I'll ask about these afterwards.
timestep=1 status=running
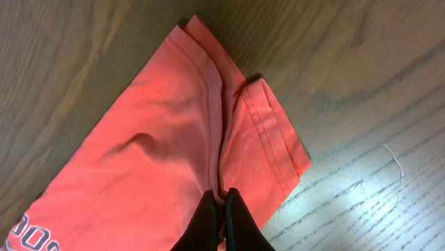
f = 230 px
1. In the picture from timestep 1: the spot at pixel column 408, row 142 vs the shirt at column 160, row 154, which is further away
shirt at column 160, row 154
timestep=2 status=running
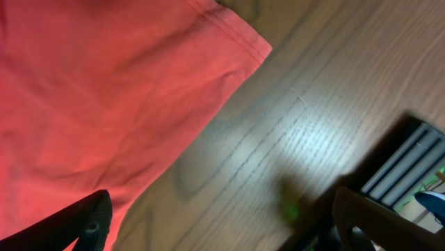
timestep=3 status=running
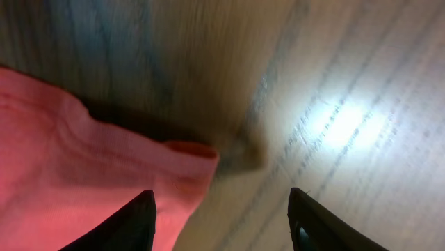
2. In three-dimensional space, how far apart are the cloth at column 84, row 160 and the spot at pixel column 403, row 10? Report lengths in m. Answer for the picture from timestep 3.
0.147
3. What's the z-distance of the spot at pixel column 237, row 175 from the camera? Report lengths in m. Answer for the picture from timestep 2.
0.281
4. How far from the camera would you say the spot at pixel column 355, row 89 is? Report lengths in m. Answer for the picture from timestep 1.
0.174
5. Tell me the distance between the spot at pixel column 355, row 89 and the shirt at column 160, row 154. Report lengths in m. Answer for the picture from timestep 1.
0.177
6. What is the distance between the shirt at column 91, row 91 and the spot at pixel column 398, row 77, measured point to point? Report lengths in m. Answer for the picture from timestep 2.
0.331
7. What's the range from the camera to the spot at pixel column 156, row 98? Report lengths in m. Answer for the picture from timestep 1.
0.213
